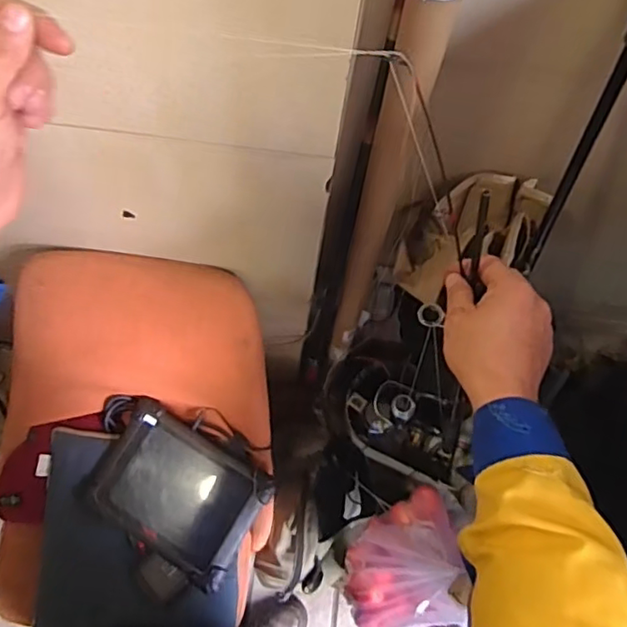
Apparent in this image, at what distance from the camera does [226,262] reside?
0.91 m

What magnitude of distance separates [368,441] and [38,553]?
28.15 inches

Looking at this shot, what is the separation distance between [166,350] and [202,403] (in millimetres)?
141

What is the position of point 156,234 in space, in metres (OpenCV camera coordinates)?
(-0.227, -0.115, 0.855)

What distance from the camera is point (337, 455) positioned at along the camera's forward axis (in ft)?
4.42

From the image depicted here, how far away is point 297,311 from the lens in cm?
104.1

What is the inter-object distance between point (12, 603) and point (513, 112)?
3.798 feet

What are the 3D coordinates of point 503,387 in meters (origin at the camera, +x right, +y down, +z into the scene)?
(0.146, 0.057, 0.465)

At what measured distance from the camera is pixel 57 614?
102.1cm

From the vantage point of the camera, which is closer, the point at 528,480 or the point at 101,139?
the point at 528,480

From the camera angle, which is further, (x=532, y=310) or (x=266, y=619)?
(x=266, y=619)

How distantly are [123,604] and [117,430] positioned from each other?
302 millimetres

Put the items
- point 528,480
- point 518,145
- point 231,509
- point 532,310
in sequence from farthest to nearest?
point 231,509, point 518,145, point 532,310, point 528,480

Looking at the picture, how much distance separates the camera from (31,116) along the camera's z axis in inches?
14.83

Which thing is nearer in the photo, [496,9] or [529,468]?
[529,468]

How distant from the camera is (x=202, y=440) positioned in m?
1.09

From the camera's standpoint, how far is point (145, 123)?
60.2 cm

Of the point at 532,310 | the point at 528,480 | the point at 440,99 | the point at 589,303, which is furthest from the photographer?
the point at 589,303

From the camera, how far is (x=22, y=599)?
1067 mm

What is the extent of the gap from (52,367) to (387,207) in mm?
647

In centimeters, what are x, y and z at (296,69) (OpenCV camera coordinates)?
(-1.5, -21.1, 51.5)

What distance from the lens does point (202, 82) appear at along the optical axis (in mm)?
542

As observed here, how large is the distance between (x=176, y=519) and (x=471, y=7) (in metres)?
0.91
